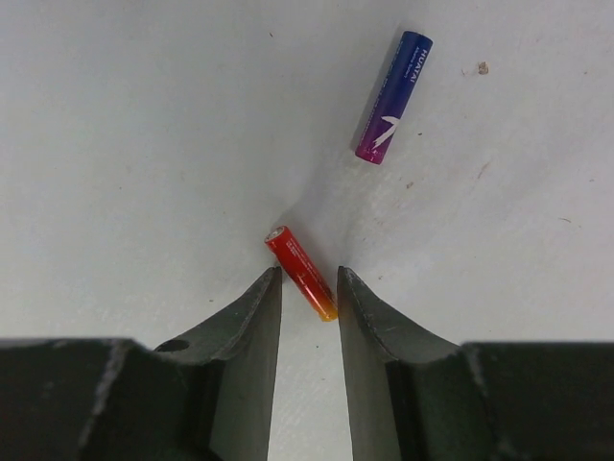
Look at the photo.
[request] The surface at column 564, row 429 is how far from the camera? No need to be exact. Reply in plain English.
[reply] It's about 0.03 m away.
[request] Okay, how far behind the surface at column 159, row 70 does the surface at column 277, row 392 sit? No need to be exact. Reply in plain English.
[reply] Close to 0.05 m.
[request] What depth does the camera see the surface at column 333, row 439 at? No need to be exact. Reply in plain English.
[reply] 0.19 m or so.
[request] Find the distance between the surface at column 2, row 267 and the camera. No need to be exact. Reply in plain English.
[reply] Somewhere near 0.14 m.
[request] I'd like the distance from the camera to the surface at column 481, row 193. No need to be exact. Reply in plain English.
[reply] That's 0.15 m.
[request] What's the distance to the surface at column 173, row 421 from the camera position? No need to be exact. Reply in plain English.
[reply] The depth is 0.04 m.
